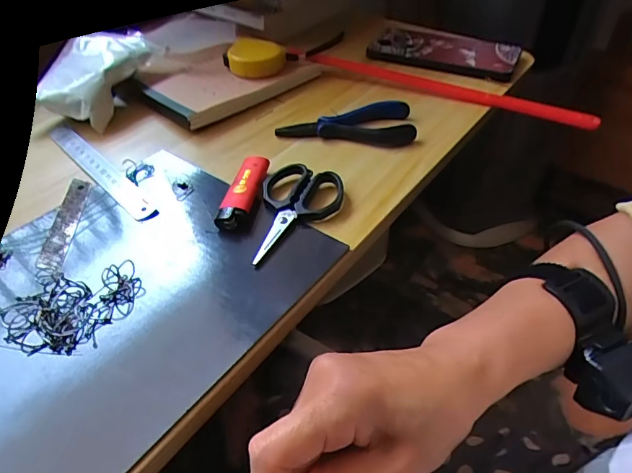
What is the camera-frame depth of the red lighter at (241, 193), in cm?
32.8
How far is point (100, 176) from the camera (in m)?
0.36
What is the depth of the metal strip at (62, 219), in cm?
32.0
